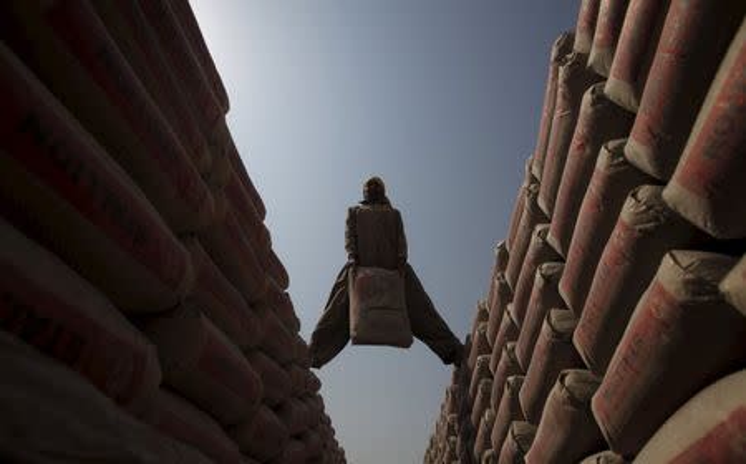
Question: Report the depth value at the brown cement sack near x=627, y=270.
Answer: 3534 millimeters

